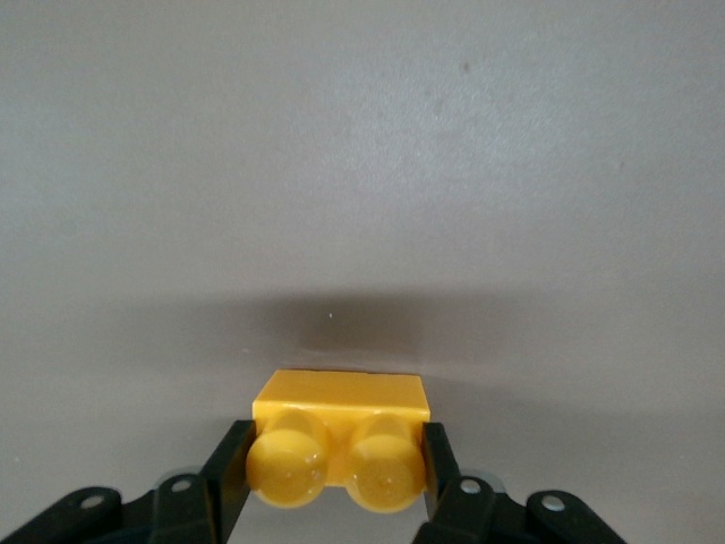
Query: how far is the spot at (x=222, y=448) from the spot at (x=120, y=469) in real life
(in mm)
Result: Roughly 97 millimeters.
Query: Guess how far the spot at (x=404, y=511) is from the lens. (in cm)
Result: Roughly 19.3 centimeters.
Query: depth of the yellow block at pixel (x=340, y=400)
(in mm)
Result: Roughly 158 millimeters.
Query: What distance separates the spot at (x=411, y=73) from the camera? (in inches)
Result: Roughly 6.7 inches.
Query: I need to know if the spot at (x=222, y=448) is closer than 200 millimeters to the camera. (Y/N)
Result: Y.
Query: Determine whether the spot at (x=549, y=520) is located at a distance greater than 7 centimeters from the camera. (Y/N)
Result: Y.
